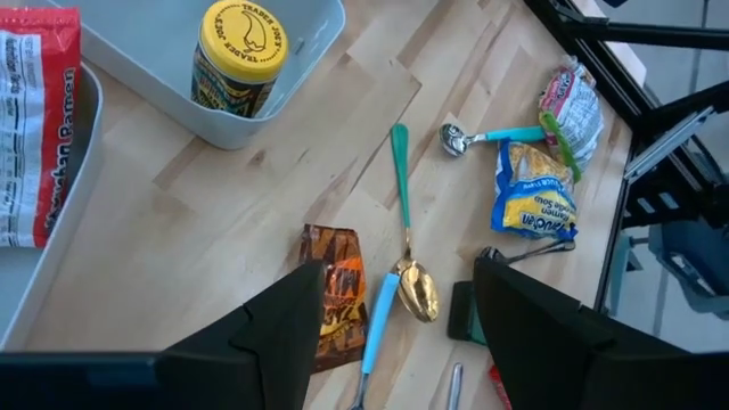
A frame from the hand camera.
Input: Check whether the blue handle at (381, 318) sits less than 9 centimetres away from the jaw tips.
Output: No
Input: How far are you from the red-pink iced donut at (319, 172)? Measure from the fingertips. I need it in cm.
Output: I can't answer that: there isn't a red-pink iced donut in the photo.
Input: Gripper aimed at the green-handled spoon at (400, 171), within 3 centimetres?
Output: No
